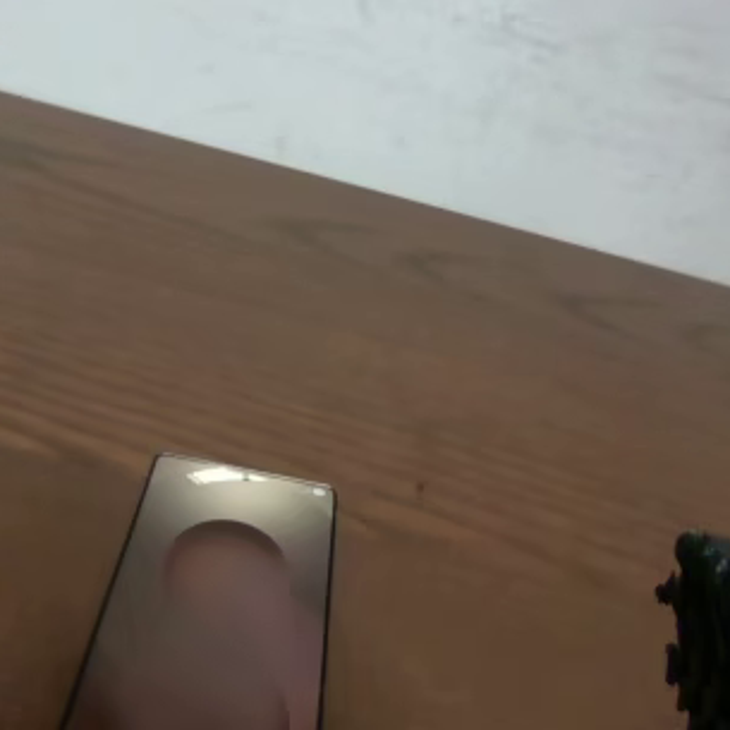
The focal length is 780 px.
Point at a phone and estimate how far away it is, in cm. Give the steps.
Position in the image: (209, 647)
Opposite edges: (108, 591), (328, 607)
Apparent span = sqrt((328 - 108)^2 + (607 - 591)^2) = 221 px
Real span ≈ 7.9 cm
Depth = focal length * real span / apparent span = 780 * 7.9 / 221 = 27.9 cm
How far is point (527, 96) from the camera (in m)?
0.579
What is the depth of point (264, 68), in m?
0.583
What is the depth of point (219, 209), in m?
0.530
